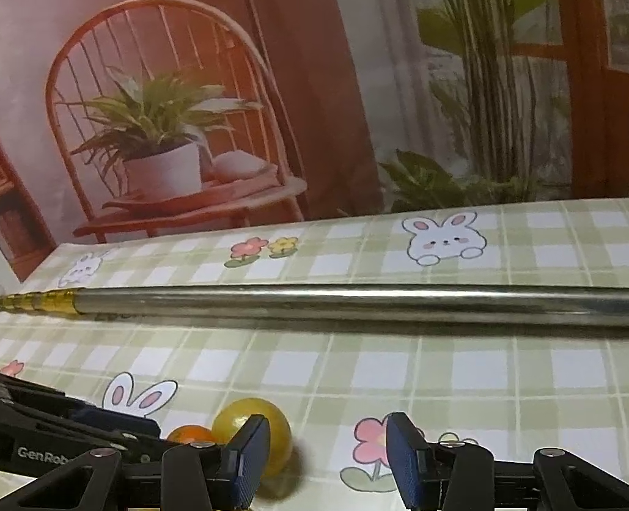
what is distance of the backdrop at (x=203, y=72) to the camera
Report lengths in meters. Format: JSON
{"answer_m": 0.606}
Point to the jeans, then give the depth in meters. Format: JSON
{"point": null, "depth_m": null}
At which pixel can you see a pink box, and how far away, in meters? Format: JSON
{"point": null, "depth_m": null}
